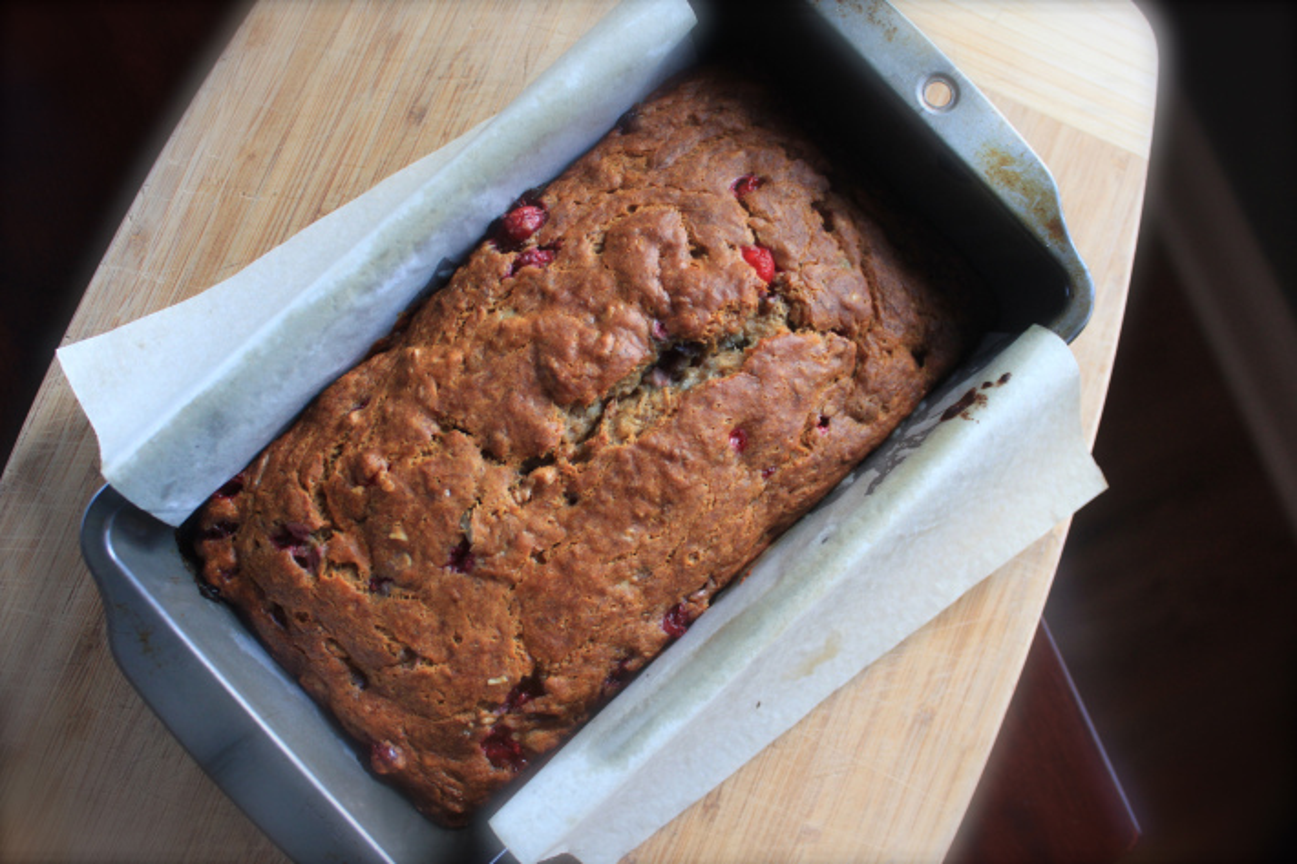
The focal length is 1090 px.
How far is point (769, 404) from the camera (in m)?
0.30
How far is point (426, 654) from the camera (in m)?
0.29
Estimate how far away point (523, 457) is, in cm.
29.3
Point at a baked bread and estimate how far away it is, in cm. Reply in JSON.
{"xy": [585, 441], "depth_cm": 29.5}
